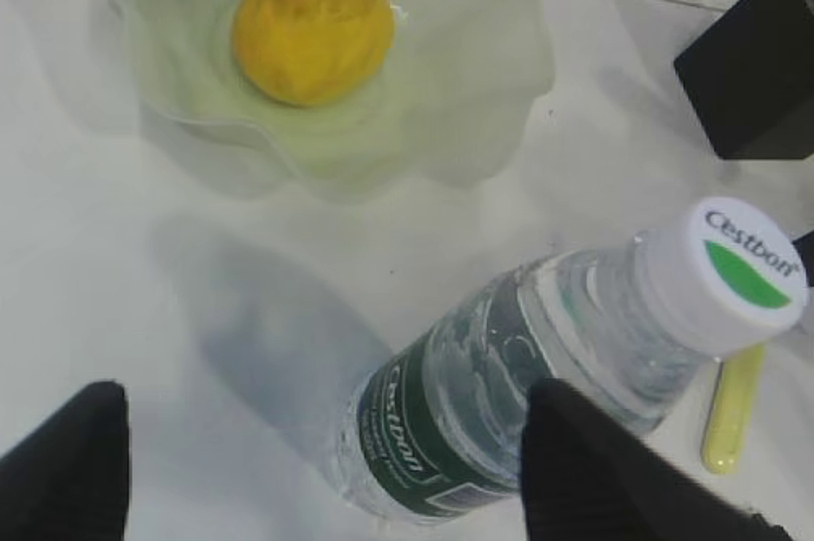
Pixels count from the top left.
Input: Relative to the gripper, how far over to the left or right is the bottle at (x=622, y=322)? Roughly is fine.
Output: 7 centimeters right.
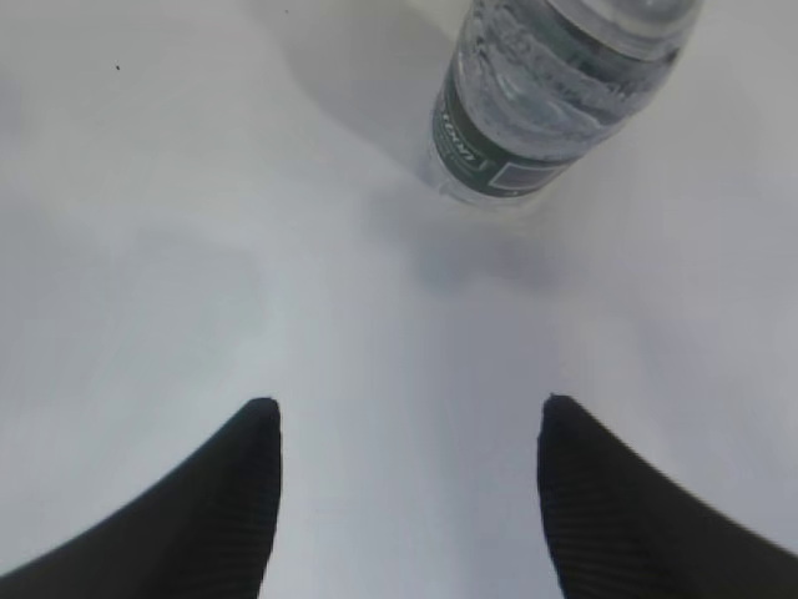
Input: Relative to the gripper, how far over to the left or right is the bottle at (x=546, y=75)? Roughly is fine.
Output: 3 centimeters right.
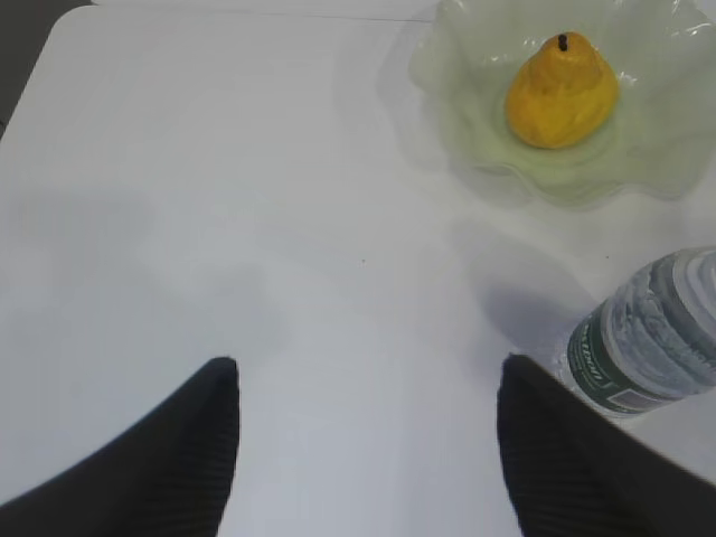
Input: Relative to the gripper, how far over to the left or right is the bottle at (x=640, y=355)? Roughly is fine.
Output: 12 centimeters right.
